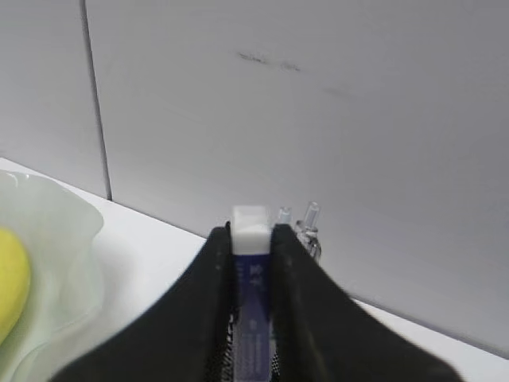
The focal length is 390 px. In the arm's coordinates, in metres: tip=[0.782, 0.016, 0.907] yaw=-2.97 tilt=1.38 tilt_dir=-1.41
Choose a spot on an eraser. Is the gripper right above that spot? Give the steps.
Eraser: at (252, 274)
Where the gripper would land: (252, 258)
Offset right in the picture: about -0.001 m
Offset up in the picture: about -0.009 m
Picture right, in the arm's axes = (cos(yaw), sin(yaw)) = (cos(-2.97), sin(-2.97)) = (-0.985, -0.171)
Picture up, in the arm's axes = (-sin(yaw), cos(yaw)) = (0.171, -0.985)
Move = offset right * picture right + offset up * picture up = -0.001 * (-0.985, -0.171) + (-0.009) * (0.171, -0.985) = (-0.001, 0.009) m
Goal = tip + move = (0.782, 0.016) + (-0.001, 0.009) = (0.781, 0.025) m
Distance to move = sqrt((-0.001)^2 + 0.009^2) = 0.009 m
Lined up (within 0.02 m)? 0.009 < 0.02, so yes
